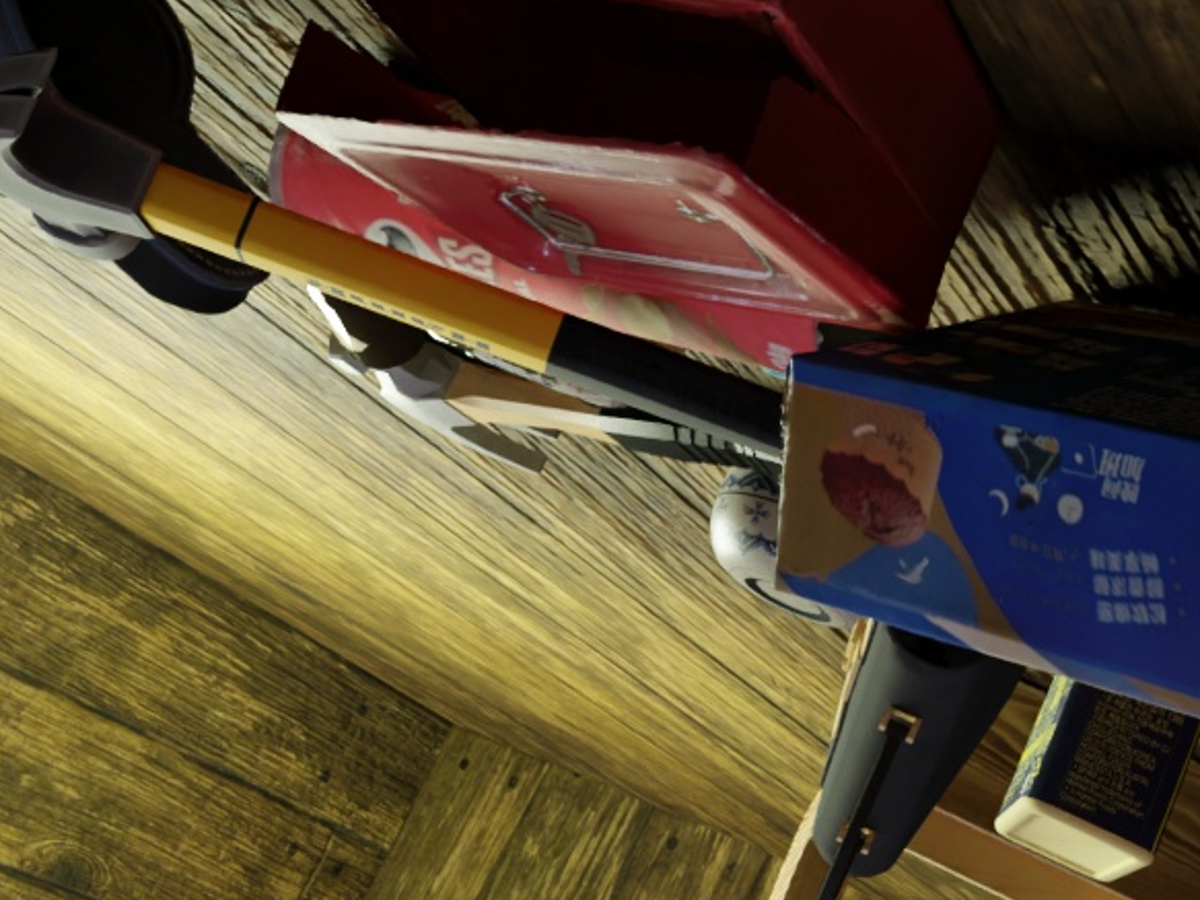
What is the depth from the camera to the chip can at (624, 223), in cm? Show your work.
Opposite edges: (276, 132), (894, 310)
True span across the line of sight ≈ 22.1 cm
Apparent span = √((894 - 276)² + (310 - 132)²) = 643 px
Focal length ≈ 1890 px
Depth = focal length · true span / apparent span = 1890 · 22.1 / 643 = 65.0 cm
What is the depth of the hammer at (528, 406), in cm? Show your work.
Opposite edges: (332, 332), (771, 469)
True span across the line of sight ≈ 22.9 cm
Apparent span = √((771 - 332)² + (469 - 332)²) = 460 px
Depth = focal length · true span / apparent span = 1890 · 22.9 / 460 = 94.1 cm
